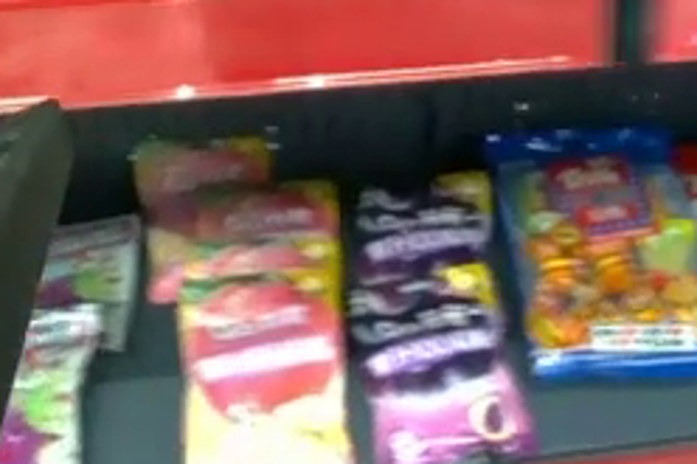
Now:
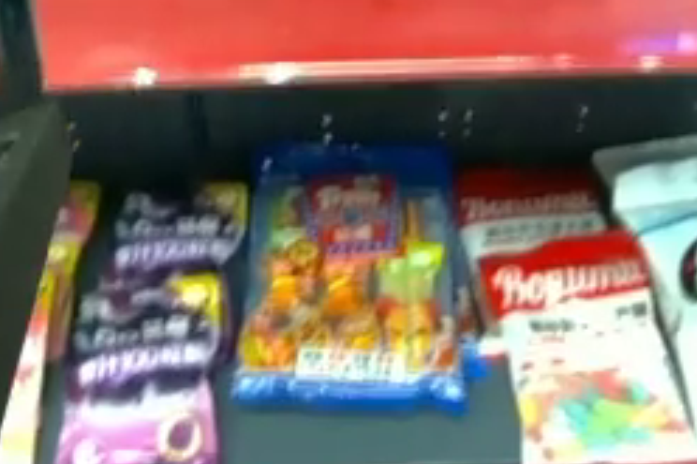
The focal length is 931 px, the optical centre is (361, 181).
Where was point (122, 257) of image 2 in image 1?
[376, 251]
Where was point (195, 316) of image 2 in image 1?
[468, 303]
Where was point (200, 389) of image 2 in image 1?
[498, 372]
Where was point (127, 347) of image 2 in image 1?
[413, 337]
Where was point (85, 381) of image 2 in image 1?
[382, 372]
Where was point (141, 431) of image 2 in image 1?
[454, 417]
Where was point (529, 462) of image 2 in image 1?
out of view
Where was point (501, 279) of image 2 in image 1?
out of view
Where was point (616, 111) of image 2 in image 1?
out of view
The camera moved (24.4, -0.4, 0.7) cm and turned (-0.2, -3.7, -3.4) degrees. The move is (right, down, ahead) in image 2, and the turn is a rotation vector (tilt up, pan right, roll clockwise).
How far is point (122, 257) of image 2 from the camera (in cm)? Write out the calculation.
Match in image 1: (376, 251)
Lens distortion: small
With the camera's turn undone = (376, 251) rotated by (0.2, 3.7, 3.4) degrees = (432, 250)
Shift in x = 432 - 122 = 310 px
Pixels from centre = 432 - 361 = 71 px
Depth = (focal length * move right - pixels from centre * move ahead) / shift = (931 * 24.4 - 71 * 0.7) / 310 = (22716.4 - 49.7) / 310 = 22666.7 / 310 = 73.1 cm
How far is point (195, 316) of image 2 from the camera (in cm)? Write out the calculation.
Match in image 1: (468, 303)
Lens distortion: small
With the camera's turn undone = (468, 303) rotated by (0.2, 3.7, 3.4) degrees = (522, 309)
Shift in x = 522 - 195 = 327 px
Pixels from centre = 522 - 361 = 161 px
Depth = (focal length * move right - pixels from centre * move ahead) / shift = (931 * 24.4 - 161 * 0.7) / 327 = (22716.4 - 112.7) / 327 = 22603.7 / 327 = 69.1 cm
